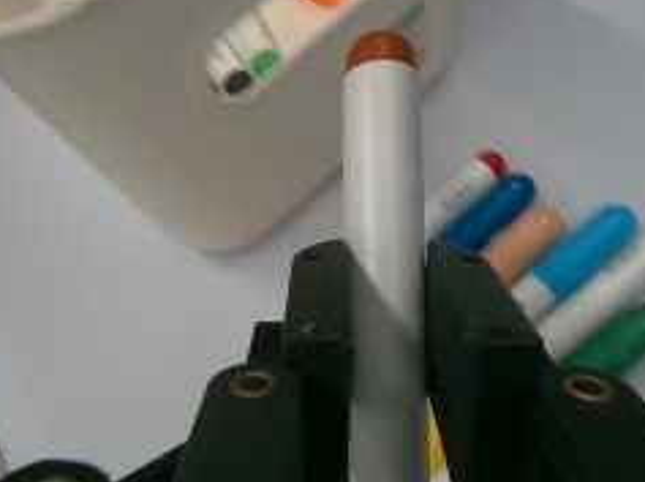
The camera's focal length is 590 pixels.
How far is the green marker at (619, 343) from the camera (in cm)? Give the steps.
Physical span: about 1.7 cm
Opposite edges: (603, 325), (636, 364)
Span in pixels = sqrt((636 - 603)^2 + (364 - 325)^2) = 51 px
Depth = focal length * physical span / span in pixels = 590 * 1.7 / 51 = 19.7 cm
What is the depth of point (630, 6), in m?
0.277
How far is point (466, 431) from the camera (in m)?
0.077
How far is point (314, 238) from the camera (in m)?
0.261
